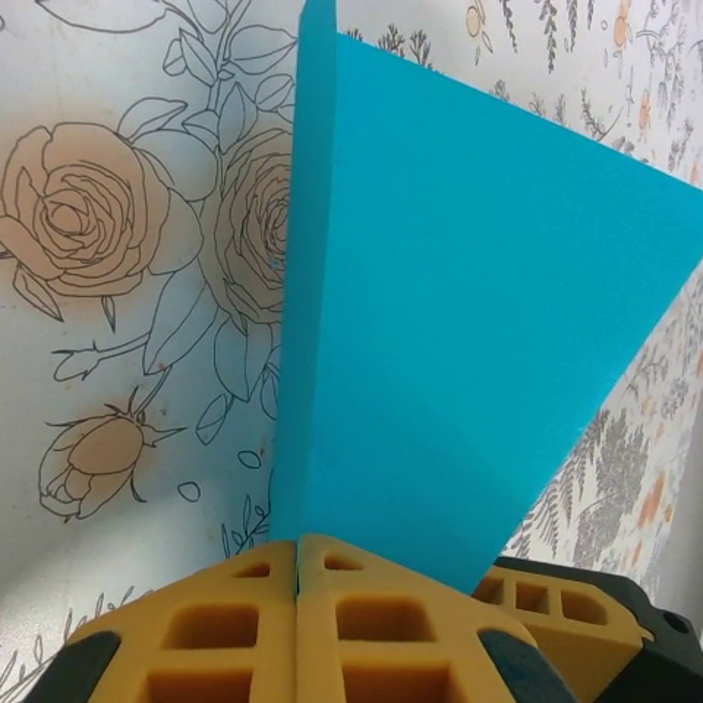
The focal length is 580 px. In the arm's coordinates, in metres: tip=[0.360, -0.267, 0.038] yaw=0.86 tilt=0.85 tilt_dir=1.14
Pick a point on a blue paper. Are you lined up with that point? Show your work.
Blue paper: at (488, 259)
Spot straight below the gripper: (192, 511)
Gap right in the picture ≈ 0.028 m
Gap up in the picture ≈ 0.048 m
Picture right, in the arm's axes = (cos(yaw), sin(yaw)) = (cos(0.86), sin(0.86)) = (0.652, 0.758)
Picture up, in the arm's axes = (-sin(yaw), cos(yaw)) = (-0.758, 0.652)
Move = gap right × picture right + gap up × picture up = 0.028 × (0.652, 0.758) + 0.048 × (-0.758, 0.652) = (-0.018, 0.053) m
Goal = tip + move = (0.360, -0.267) + (-0.018, 0.053) = (0.342, -0.214) m
Distance to move = √((-0.018)² + 0.053²) = 0.056 m
Lined up (within 0.02 m)? 0.056 ≥ 0.02, so no
